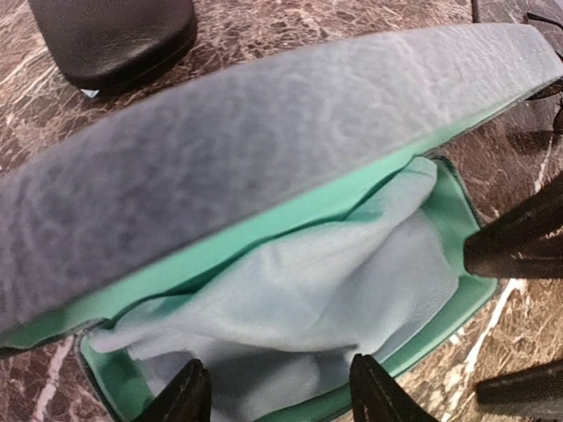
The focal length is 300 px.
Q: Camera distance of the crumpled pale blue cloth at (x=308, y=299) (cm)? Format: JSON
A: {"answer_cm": 9.0}
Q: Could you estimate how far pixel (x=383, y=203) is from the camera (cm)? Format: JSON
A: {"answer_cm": 9.3}
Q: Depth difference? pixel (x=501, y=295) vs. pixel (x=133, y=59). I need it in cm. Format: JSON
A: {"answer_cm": 3.4}
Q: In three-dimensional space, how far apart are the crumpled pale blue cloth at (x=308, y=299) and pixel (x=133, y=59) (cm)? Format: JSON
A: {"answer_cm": 10.0}
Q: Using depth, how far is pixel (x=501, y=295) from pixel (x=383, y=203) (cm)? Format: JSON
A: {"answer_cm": 10.0}
